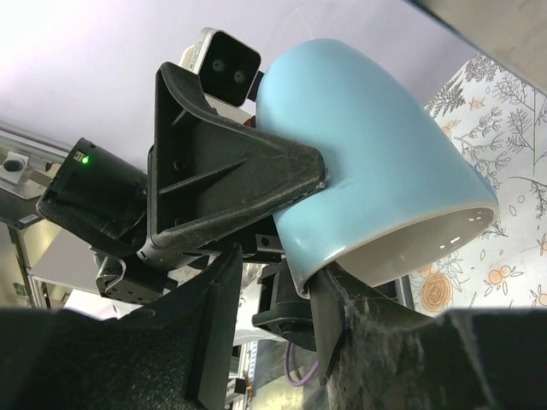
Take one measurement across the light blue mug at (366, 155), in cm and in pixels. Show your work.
Physical span ~ 11.7 cm
Opposite edges: (328, 39), (406, 273)
Span in the image = sqrt((406 - 328)**2 + (273 - 39)**2) = 247 px
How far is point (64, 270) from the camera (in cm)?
185.5
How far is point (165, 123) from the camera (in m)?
0.166
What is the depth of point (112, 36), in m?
0.461
